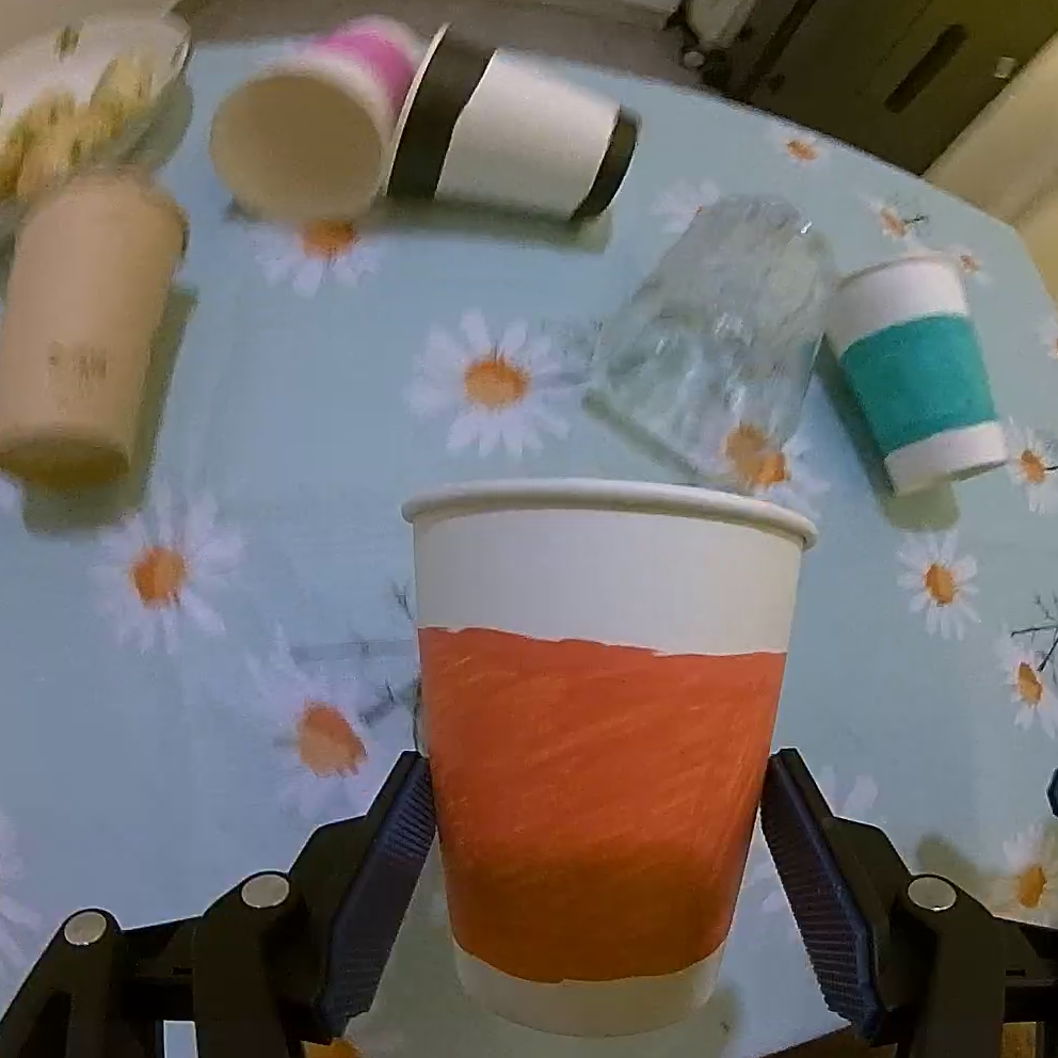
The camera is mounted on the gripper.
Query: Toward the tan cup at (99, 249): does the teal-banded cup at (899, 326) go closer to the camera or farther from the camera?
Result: Closer.
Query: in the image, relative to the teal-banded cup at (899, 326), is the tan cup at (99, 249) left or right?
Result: Left.
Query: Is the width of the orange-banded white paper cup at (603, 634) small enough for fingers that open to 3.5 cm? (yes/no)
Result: No.
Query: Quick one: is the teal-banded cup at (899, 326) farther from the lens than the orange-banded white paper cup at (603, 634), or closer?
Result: Farther.
